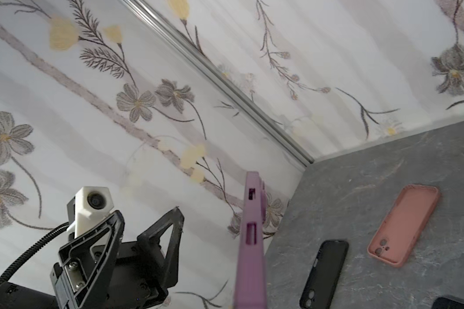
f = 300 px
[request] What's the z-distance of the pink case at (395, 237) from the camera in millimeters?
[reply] 531
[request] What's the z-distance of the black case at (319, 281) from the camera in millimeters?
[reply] 615
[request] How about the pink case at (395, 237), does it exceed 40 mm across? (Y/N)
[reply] Y
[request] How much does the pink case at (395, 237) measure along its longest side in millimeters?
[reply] 151
